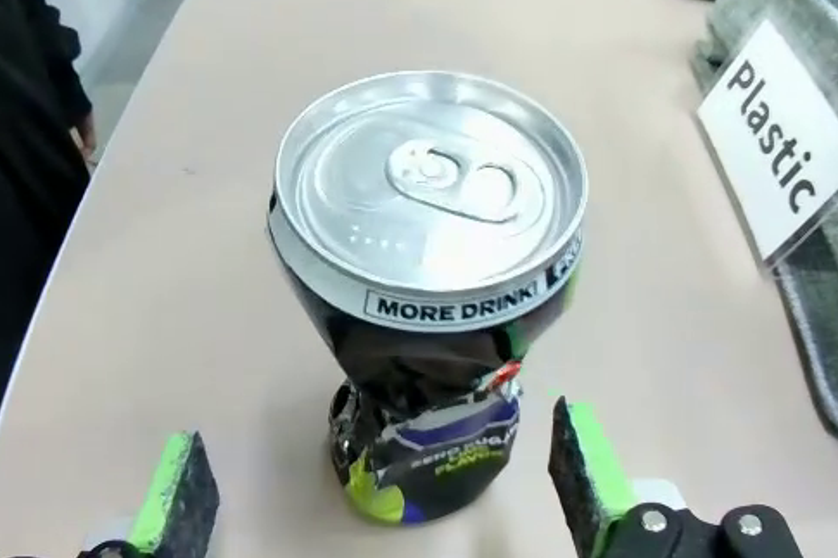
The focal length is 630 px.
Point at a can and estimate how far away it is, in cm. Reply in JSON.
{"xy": [429, 197], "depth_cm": 10.1}
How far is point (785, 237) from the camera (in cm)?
23.9
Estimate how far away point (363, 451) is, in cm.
16.2
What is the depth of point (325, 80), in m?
0.33
